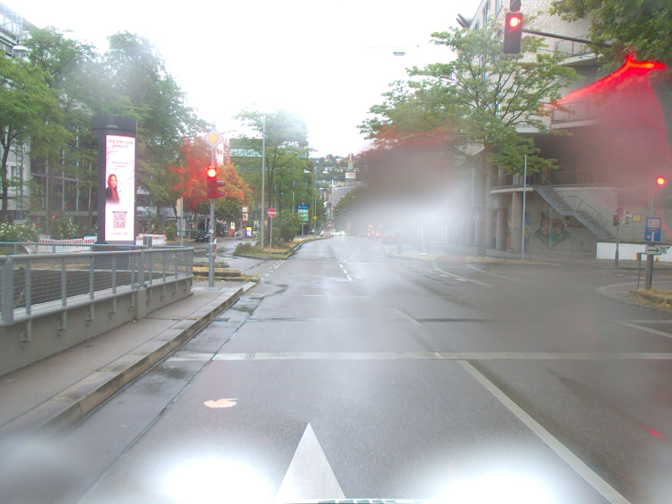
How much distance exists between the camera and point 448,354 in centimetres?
900

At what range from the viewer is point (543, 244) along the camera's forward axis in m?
50.8

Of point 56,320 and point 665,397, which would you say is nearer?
point 665,397

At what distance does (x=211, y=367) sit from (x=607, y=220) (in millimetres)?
43075

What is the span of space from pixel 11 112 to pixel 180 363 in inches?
1226

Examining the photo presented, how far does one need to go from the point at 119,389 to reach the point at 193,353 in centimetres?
232

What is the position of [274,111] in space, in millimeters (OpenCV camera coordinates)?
(-4771, -10369, 52646)

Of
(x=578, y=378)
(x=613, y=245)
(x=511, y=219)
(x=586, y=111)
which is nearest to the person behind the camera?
(x=578, y=378)

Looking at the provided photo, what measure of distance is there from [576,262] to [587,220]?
8.31 m

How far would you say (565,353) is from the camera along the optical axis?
919 centimetres

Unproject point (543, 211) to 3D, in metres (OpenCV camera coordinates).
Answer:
(15.59, -2.87, 50.87)

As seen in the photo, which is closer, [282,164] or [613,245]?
[613,245]

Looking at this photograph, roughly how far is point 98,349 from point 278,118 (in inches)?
1821

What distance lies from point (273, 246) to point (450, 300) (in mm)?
37963

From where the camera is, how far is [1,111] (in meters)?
35.1

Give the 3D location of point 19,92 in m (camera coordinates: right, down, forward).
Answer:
(-16.11, -7.76, 34.48)

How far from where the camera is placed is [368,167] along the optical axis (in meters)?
47.5

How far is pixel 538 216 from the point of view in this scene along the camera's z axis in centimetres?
5147

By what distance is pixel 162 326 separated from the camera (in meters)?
10.6

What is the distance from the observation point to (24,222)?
152 feet

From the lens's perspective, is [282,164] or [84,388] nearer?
[84,388]

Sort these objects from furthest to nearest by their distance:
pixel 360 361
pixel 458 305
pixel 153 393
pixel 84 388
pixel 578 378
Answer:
pixel 458 305
pixel 360 361
pixel 578 378
pixel 153 393
pixel 84 388

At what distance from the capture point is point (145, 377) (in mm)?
7647
